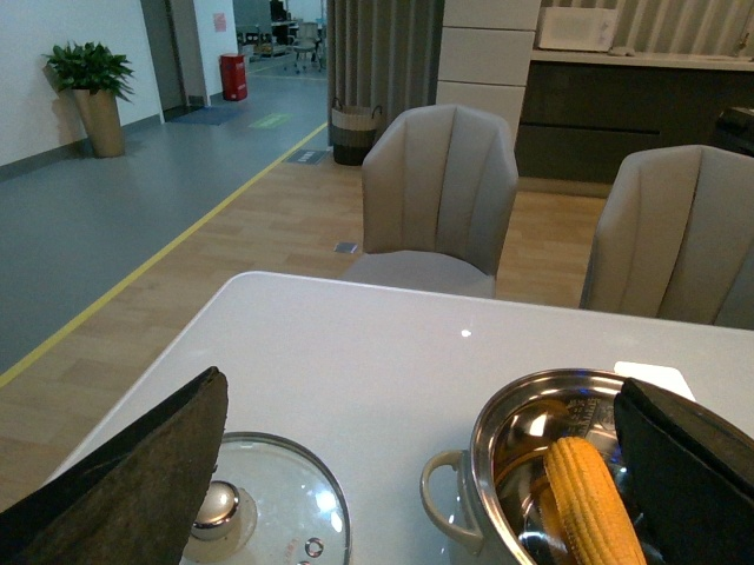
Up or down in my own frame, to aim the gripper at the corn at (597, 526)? The gripper should go down.
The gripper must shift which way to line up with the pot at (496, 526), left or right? right
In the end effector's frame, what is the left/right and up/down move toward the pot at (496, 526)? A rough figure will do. It's 7 cm right and 22 cm down.
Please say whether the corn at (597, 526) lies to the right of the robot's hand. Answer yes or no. yes
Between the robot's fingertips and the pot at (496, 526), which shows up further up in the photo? The robot's fingertips are further up in the photo.
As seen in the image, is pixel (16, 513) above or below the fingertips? Pixel (16, 513) appears below the fingertips in the image.
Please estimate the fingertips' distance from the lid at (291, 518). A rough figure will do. Roughly 41 cm.
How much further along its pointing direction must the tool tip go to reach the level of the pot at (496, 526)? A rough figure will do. Roughly 11 cm ahead of the tips.
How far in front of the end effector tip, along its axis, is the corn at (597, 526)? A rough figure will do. 11 cm forward.
